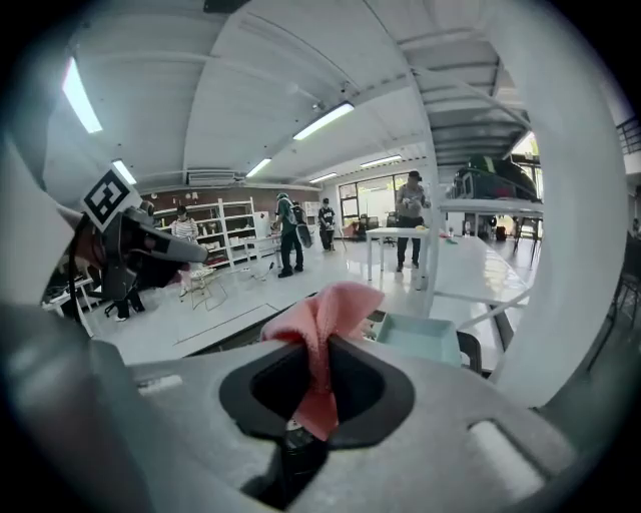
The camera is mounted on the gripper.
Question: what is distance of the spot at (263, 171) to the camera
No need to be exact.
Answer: 419 cm

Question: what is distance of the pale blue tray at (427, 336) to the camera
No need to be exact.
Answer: 34 cm

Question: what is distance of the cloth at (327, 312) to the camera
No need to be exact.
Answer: 11 cm

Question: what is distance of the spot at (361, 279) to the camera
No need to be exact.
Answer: 236 cm

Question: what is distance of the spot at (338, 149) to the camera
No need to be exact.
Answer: 342 cm

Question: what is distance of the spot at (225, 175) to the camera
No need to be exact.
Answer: 342 cm

